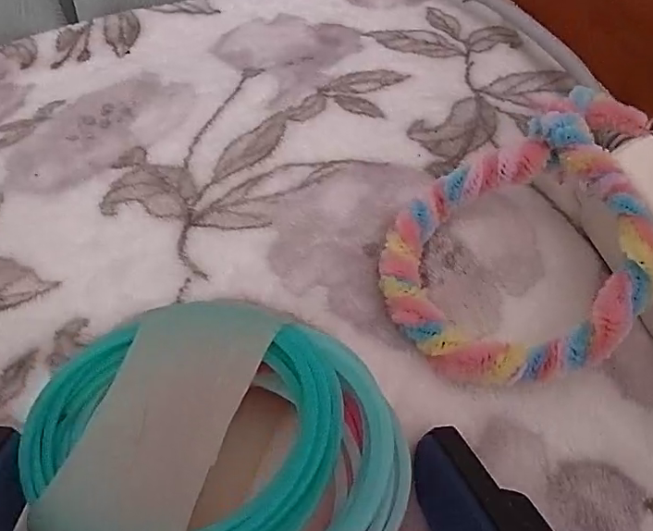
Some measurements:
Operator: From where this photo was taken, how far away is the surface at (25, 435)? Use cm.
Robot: About 10cm.
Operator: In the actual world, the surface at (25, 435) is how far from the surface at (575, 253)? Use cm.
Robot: About 14cm, straight-line.
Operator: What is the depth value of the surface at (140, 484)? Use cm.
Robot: 9cm from the camera.
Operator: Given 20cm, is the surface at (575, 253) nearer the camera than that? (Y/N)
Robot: Y
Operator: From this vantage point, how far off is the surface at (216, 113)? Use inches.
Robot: Approximately 8in.
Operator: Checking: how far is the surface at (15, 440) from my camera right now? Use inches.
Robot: I'd say 4in.
